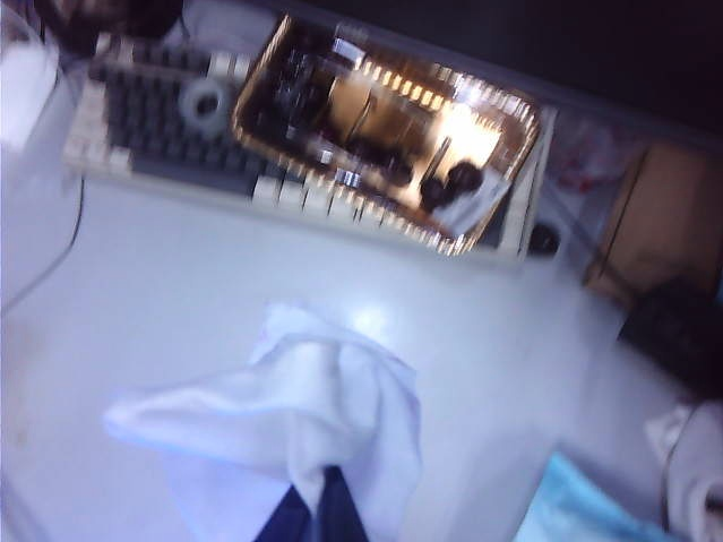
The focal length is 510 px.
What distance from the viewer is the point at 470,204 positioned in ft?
1.347

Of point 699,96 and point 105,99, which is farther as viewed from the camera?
point 105,99

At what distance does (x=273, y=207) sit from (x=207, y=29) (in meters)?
0.239

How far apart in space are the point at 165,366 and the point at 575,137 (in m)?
0.416

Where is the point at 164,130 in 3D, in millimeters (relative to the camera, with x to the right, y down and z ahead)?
(-181, -129, 477)

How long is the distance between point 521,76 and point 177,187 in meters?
0.318

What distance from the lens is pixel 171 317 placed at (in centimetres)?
46.3

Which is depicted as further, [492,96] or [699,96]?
[492,96]

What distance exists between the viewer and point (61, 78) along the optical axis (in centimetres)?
55.0

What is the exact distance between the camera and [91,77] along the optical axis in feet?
1.633

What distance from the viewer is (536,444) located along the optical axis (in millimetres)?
415

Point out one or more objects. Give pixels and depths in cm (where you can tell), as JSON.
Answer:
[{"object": "wet wipes", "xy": [289, 423]}, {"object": "cherry tray", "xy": [385, 135], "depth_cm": 43.0}]

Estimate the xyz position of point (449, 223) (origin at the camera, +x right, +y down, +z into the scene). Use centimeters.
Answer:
(7.1, -3.8, 41.0)

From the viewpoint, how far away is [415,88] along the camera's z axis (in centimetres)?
43.1

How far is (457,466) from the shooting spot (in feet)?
1.356

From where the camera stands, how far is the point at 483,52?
29.8 cm

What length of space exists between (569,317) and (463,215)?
0.439 feet
